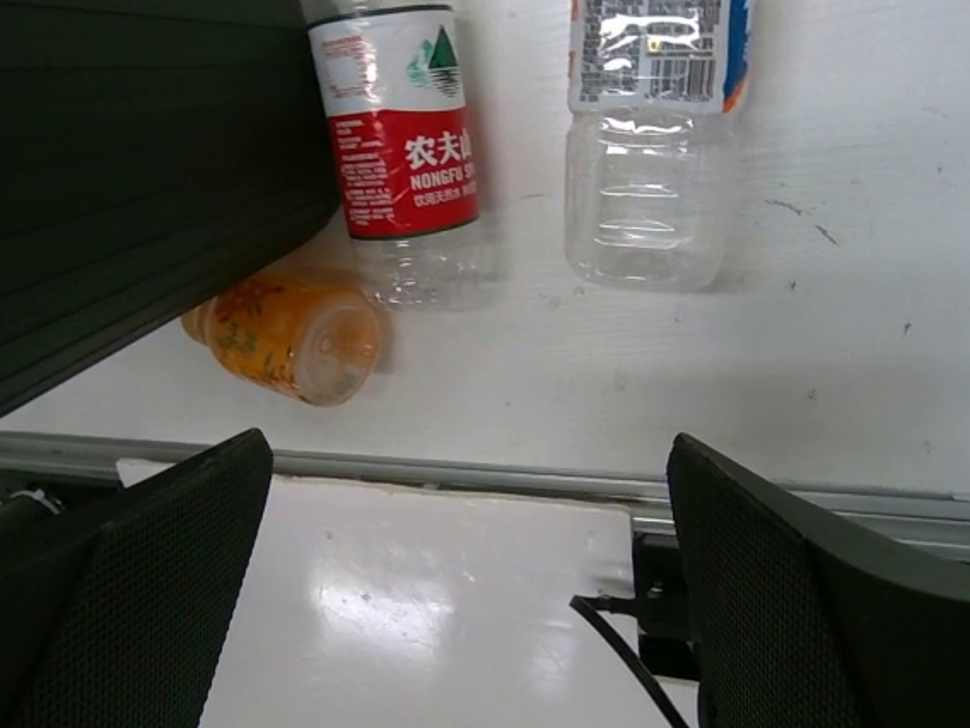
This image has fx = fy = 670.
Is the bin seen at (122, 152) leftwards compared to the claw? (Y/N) Y
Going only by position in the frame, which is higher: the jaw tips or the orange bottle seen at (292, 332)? the orange bottle seen at (292, 332)
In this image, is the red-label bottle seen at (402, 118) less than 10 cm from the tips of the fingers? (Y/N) N
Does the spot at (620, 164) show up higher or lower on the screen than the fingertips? higher
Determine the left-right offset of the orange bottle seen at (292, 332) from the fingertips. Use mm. 94 mm to the left
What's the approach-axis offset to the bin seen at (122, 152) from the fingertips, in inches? 3.8 in
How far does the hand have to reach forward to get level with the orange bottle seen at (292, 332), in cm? 13.8 cm
